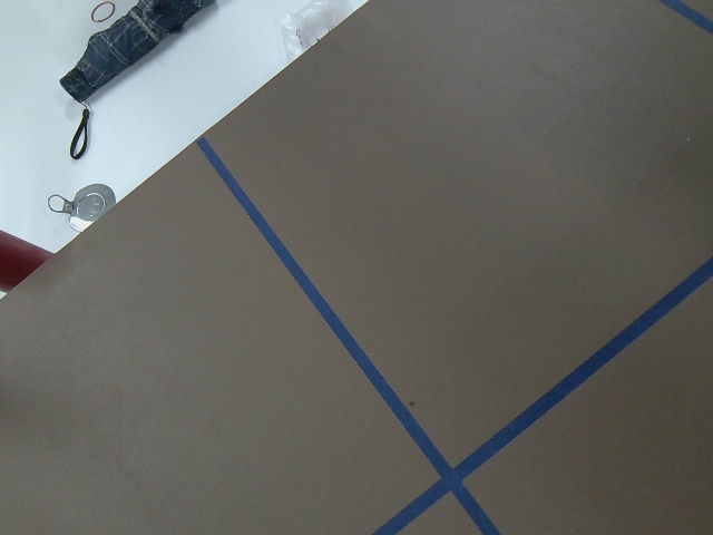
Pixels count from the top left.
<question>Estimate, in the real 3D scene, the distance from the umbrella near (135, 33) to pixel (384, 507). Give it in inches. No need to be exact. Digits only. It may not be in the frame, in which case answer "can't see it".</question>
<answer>27</answer>
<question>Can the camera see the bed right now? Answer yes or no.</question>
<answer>No</answer>
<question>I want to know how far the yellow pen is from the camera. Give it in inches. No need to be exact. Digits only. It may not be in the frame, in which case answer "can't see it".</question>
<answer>can't see it</answer>
